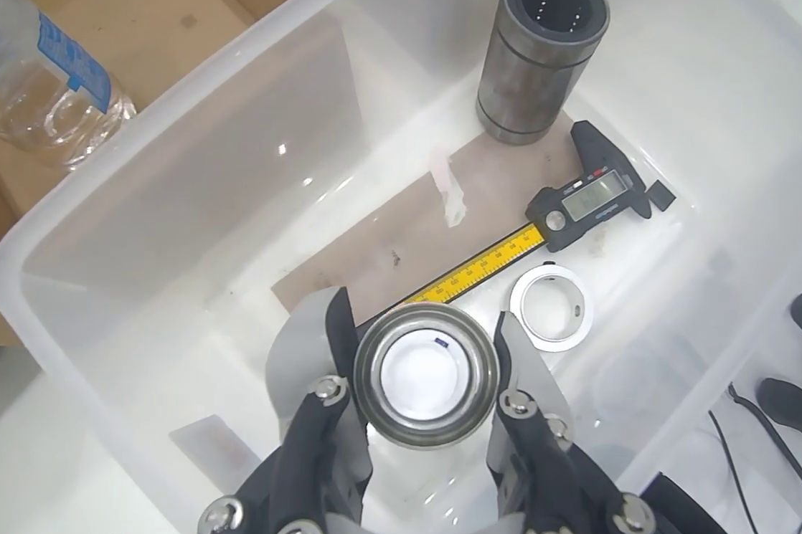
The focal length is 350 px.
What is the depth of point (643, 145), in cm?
22.0
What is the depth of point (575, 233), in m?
0.19
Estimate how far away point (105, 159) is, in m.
0.11
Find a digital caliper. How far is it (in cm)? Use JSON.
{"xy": [582, 200], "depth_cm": 19.4}
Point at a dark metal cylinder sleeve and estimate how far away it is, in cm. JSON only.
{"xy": [539, 54], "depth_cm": 15.2}
